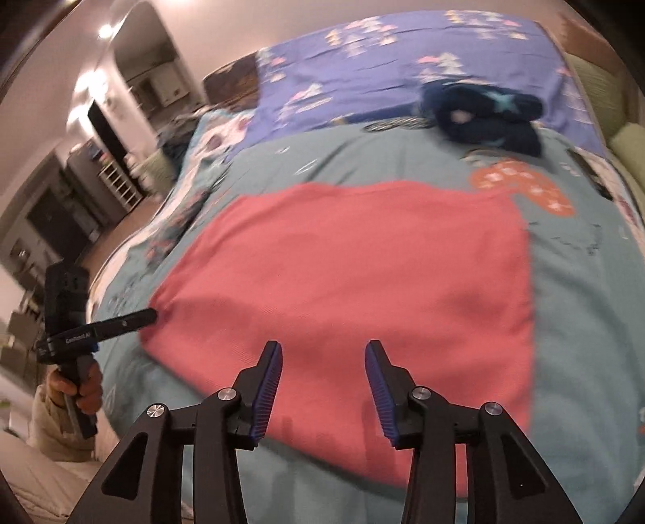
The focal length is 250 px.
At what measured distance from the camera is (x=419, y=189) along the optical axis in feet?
0.82

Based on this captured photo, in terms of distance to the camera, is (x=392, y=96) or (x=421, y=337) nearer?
(x=421, y=337)

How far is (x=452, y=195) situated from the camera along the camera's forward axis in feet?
0.75

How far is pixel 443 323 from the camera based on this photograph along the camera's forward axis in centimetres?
15.6

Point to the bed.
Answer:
[585, 343]

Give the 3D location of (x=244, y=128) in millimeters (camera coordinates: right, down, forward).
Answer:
(-378, -724, 967)

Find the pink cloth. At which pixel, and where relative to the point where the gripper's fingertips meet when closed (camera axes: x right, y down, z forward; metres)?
(363, 262), offset (0.031, -0.053, 0.078)

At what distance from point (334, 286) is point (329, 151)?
0.988 feet

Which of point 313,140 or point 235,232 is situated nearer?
point 235,232

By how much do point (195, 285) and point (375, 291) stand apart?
20.0 centimetres

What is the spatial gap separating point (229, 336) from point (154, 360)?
0.413 ft

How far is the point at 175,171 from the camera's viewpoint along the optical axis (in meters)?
1.01

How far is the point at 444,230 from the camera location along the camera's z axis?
19.8 cm

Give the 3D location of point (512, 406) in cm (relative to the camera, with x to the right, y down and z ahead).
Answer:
(10.7, 7.1, 9.9)

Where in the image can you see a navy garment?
(484, 117)

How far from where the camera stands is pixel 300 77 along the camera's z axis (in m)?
0.86

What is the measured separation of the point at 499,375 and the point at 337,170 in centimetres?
32.6

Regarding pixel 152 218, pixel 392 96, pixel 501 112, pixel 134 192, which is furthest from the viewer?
pixel 134 192

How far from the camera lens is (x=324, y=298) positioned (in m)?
0.20

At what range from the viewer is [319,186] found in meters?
0.30
